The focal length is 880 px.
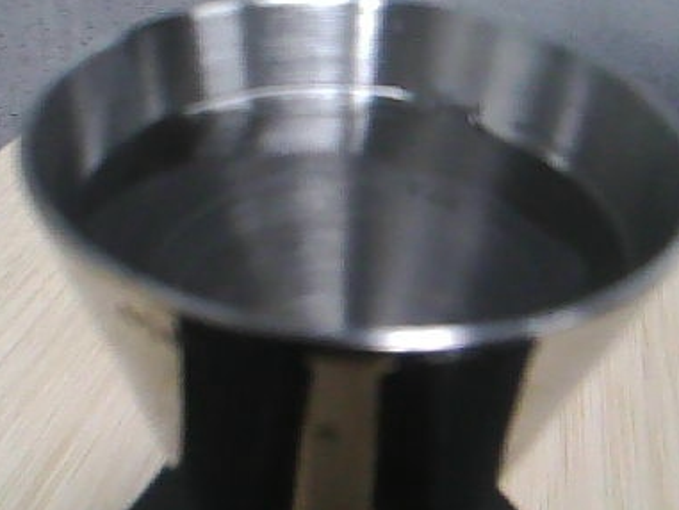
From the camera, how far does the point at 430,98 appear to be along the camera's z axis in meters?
0.10

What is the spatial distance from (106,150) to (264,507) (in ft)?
0.12

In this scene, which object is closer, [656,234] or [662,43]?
[656,234]

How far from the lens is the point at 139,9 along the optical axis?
0.44 m

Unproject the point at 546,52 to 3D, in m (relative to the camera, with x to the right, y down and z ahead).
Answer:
(0.020, -0.020, 0.087)

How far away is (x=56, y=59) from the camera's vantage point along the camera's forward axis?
1.241 feet

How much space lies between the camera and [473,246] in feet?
0.31

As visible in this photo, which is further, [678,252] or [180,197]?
[180,197]

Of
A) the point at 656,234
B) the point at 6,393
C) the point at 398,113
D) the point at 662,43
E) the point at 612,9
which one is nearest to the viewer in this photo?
the point at 656,234

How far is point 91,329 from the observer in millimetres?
216

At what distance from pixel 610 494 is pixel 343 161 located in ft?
0.41

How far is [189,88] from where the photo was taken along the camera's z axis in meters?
0.09

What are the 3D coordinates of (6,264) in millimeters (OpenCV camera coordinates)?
(-88, 3, 233)

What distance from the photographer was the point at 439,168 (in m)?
0.10

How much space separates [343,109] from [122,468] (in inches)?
4.56

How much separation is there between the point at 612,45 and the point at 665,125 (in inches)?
16.56

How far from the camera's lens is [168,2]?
1.471 ft
